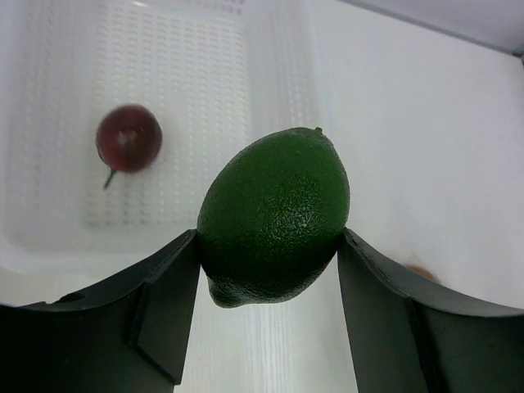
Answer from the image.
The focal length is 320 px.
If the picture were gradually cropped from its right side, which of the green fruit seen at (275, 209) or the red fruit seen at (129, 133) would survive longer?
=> The red fruit.
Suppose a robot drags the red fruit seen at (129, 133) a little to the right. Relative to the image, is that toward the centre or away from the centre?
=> Toward the centre.
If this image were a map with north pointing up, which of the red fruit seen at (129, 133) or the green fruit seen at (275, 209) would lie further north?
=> The red fruit.
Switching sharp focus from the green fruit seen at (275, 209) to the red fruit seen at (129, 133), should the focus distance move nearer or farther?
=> Farther.
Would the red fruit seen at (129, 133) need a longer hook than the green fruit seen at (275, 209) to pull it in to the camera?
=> Yes.
